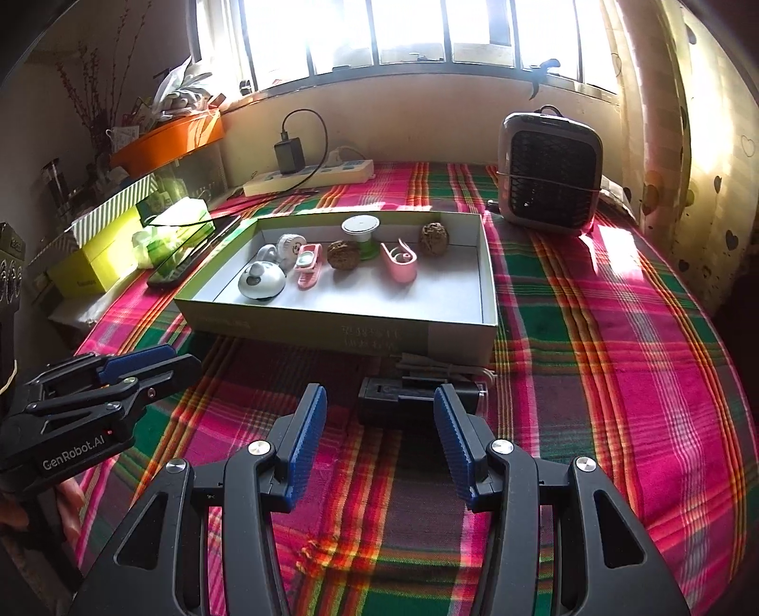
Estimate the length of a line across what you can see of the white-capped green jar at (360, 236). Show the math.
Real span ≈ 4.2 cm
Endpoints: (360, 214), (360, 258)
Span in the image = 258 - 214 = 44 px
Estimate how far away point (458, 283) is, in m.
0.227
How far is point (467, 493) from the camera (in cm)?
6.8
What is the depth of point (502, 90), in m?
0.385
